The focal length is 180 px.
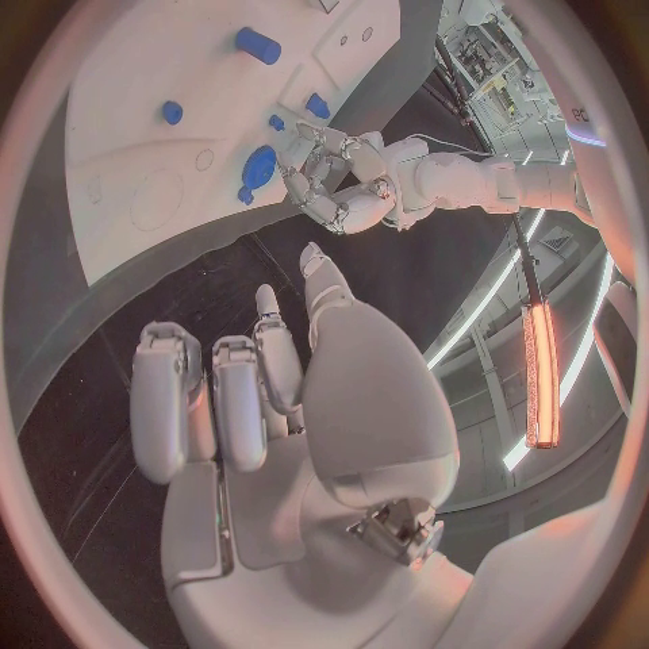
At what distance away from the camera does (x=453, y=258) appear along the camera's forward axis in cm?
73.2

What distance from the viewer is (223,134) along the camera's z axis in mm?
139

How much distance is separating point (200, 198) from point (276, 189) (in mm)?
191

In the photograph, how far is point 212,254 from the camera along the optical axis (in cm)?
83.0

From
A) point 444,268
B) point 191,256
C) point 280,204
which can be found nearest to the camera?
point 191,256

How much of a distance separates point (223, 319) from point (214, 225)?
0.56 m

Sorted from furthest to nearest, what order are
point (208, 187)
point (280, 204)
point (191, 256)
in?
point (280, 204) > point (191, 256) > point (208, 187)

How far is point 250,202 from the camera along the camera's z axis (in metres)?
0.26

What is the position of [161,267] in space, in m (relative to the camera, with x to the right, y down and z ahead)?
(-0.224, -0.065, 0.201)

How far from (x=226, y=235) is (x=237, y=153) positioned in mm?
155

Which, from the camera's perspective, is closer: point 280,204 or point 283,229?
point 280,204

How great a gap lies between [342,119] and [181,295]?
78.9 cm

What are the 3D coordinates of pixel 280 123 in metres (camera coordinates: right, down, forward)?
(-0.048, -0.208, 0.180)

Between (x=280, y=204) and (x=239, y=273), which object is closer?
(x=280, y=204)

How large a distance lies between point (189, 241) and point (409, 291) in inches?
36.57

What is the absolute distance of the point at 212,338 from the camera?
2.182 ft

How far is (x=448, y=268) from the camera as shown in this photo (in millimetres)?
761

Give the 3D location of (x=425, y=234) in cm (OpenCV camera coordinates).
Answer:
(50.1, -33.3, 72.7)

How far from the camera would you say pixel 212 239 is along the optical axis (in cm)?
27.9

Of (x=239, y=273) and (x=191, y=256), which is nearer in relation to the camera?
(x=191, y=256)

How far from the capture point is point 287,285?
102.4cm

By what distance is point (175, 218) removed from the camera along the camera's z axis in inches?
6.57

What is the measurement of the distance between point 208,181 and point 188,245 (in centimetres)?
9.3
